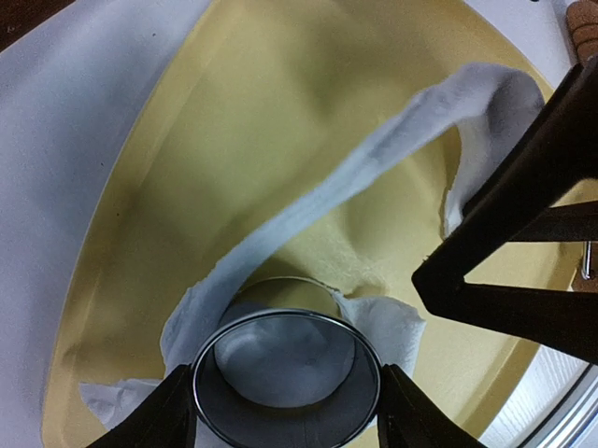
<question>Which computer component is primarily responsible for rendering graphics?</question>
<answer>The graphics processing unit (GPU)</answer>
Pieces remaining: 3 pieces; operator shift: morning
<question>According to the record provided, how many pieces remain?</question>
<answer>3 pieces</answer>
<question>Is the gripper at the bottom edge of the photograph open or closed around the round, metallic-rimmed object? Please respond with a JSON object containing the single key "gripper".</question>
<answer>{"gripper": "closed"}</answer>
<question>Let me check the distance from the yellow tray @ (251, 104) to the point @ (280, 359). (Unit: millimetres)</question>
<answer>Roughly 95 millimetres</answer>
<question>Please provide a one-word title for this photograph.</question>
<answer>Workspace</answer>
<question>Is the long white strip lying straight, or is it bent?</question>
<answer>It is bent.</answer>
